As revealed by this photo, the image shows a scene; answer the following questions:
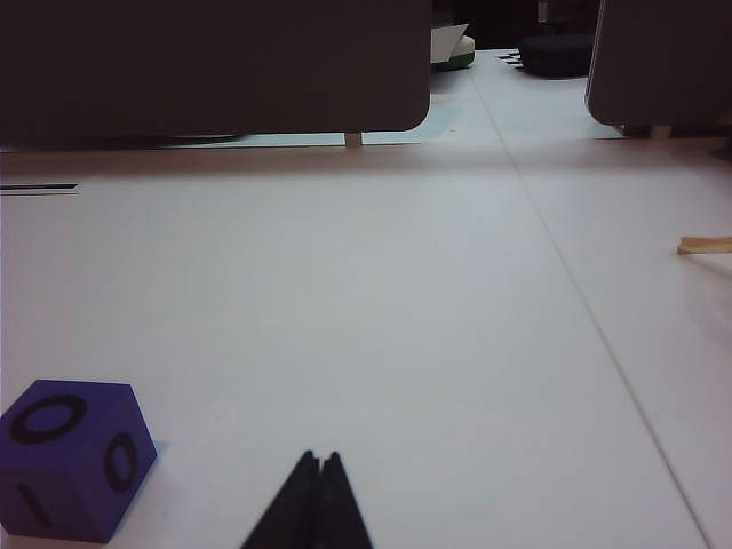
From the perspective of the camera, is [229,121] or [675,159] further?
[229,121]

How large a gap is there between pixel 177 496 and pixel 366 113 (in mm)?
542

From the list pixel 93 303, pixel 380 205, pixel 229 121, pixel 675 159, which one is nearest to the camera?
pixel 93 303

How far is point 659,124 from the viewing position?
2.268 ft

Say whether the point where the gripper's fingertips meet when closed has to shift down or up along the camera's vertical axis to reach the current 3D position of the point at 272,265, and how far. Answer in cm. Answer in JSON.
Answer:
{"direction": "up", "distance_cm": 4.3}

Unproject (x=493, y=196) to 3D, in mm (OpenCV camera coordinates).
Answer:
(130, -82, 559)

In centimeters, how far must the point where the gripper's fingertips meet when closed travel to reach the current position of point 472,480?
18.8

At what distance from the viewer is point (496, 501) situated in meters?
0.251

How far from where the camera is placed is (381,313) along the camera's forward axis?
0.384 meters

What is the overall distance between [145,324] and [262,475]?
17.3cm

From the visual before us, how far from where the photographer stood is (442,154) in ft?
2.237

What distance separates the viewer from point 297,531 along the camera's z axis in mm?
78

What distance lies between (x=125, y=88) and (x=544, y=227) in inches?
21.74

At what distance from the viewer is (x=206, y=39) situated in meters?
0.638

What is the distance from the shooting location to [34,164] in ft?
2.309

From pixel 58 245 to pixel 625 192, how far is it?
573mm

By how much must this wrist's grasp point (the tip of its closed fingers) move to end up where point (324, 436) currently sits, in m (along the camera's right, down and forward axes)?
(-0.018, 0.053, 0.192)

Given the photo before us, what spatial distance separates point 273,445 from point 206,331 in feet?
0.404

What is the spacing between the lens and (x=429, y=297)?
400 mm

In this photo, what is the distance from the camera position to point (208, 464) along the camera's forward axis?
0.902 ft

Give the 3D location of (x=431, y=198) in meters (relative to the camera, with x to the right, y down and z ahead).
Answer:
(0.064, -0.081, 0.562)

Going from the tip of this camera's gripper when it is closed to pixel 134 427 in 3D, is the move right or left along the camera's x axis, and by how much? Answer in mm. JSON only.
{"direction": "left", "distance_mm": 110}

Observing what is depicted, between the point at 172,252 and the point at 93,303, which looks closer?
the point at 93,303

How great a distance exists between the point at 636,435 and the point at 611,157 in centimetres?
45.8

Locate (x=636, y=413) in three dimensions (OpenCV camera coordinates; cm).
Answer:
(14.9, 7.9, 29.4)

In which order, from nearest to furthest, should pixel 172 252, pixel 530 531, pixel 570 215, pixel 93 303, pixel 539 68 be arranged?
pixel 530 531, pixel 93 303, pixel 172 252, pixel 570 215, pixel 539 68
